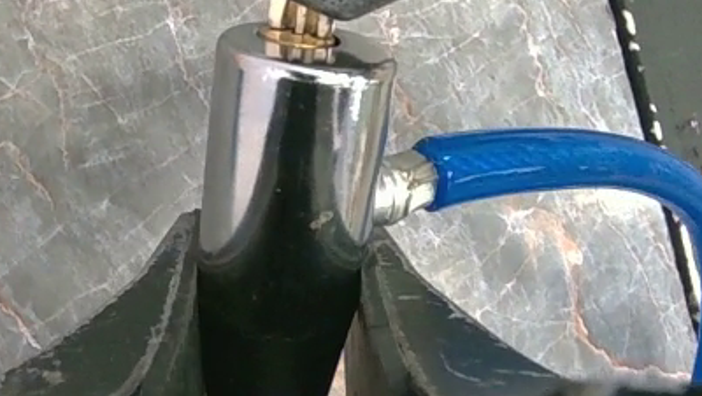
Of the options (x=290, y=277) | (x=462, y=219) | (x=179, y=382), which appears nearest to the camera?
(x=179, y=382)

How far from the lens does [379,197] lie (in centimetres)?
11.4

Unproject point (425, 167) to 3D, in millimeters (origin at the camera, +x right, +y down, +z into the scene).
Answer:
(12, -5, 123)

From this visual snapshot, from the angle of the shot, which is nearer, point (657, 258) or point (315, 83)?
point (315, 83)

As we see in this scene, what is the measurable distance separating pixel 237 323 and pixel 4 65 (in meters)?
0.13

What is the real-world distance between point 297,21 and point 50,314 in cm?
13.8

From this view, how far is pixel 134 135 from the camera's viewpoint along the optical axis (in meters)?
0.21

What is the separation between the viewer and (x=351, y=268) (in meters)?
0.11

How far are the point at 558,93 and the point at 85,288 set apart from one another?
0.560 ft

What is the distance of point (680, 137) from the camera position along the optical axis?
29.2cm

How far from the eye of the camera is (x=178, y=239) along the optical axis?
0.12 metres

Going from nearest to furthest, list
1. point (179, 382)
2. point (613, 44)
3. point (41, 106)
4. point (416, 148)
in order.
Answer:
point (179, 382)
point (416, 148)
point (41, 106)
point (613, 44)

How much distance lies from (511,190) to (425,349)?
0.175 ft

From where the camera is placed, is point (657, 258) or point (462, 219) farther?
point (657, 258)

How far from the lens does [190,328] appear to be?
0.10m

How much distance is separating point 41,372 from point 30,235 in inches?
5.43

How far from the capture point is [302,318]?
10.9 cm

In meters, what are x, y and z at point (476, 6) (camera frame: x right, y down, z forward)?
(0.042, -0.065, 0.257)

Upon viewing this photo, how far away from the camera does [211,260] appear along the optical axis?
0.363 feet

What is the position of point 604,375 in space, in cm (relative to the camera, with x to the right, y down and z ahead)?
(8.8, 6.2, 27.9)

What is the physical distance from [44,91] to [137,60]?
0.03 meters

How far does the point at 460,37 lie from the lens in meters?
0.25
